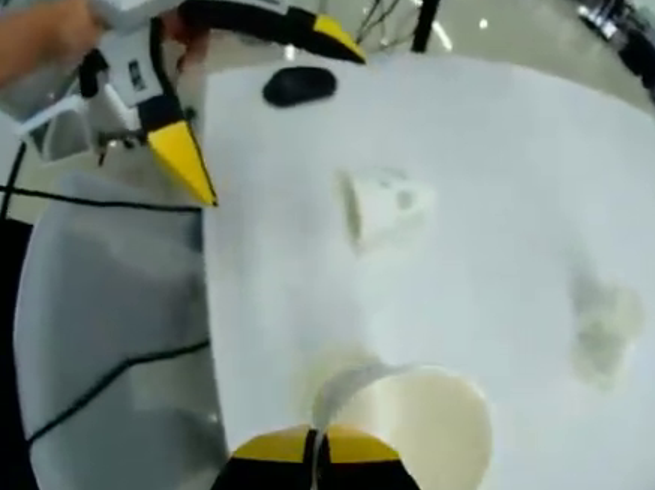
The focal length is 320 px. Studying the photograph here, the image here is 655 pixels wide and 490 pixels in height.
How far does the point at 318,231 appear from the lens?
13.39 inches

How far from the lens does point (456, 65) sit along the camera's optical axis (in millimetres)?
453

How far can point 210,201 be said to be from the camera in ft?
0.492

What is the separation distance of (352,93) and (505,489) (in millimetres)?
543

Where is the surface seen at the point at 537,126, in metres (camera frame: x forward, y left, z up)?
(0.416, -0.344, 0.207)

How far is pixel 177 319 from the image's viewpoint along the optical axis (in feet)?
1.014

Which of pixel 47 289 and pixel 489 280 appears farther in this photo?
pixel 489 280

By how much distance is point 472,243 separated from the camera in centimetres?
34.0

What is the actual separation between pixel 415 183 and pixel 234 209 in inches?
7.76

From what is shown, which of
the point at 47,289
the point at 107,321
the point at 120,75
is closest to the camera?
the point at 120,75

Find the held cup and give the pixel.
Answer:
(411, 427)

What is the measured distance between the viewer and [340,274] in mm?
324

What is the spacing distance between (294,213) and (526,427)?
1.198 ft

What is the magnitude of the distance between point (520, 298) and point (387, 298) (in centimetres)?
16.5

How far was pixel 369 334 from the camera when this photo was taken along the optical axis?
0.303 m

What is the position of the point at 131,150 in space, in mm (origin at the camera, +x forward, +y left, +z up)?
(1208, 876, 462)

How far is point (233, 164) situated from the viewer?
1.214 ft

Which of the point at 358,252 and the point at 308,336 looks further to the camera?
the point at 358,252
